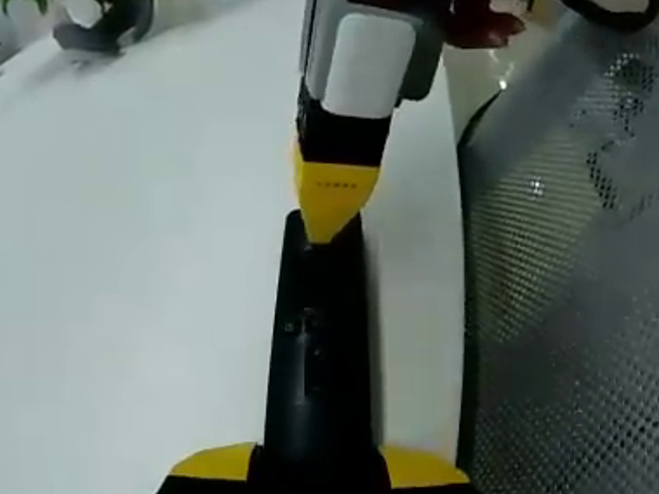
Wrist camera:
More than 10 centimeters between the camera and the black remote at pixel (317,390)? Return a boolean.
true
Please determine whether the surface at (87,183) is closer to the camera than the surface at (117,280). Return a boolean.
false
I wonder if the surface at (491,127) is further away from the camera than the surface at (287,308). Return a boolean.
true
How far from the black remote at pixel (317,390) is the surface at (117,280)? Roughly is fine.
approx. 12 centimeters
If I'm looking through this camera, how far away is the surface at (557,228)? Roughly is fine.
approx. 15 centimeters
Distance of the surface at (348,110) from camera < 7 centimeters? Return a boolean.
false
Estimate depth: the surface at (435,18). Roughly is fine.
approx. 8 centimeters
